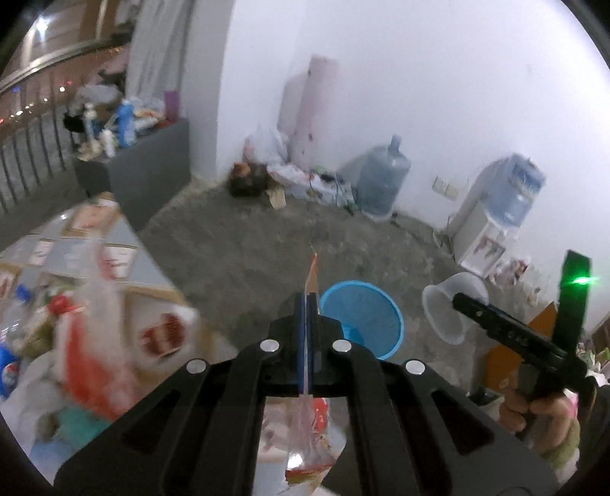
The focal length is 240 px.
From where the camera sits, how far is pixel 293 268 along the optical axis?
932 millimetres

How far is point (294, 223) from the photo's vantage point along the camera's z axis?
3.722 ft

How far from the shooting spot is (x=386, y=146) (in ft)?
3.842

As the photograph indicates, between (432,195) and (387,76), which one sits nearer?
(387,76)

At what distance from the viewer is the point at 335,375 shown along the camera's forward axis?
0.231ft

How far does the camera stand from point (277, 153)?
4.438 ft

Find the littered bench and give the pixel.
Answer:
(126, 260)

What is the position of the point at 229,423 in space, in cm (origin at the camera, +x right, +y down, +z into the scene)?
(-1.9, 4.5, 4.3)

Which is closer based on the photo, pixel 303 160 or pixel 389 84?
pixel 389 84

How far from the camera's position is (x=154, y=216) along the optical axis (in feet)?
3.184

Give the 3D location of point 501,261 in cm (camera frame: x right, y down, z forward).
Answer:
(116.3, 11.1, 104.3)

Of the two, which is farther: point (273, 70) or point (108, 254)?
point (273, 70)

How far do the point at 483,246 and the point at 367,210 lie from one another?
726 millimetres

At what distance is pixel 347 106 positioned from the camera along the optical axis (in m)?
1.189

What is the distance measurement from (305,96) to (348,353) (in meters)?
1.364

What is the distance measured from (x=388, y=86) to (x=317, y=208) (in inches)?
32.26

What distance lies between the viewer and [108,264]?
247mm

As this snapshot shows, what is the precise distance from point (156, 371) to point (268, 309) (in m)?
0.609

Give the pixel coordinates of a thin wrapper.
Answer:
(311, 442)

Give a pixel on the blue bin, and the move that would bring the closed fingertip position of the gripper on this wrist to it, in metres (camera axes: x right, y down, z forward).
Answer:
[363, 317], offset (0.182, 0.206, 0.587)
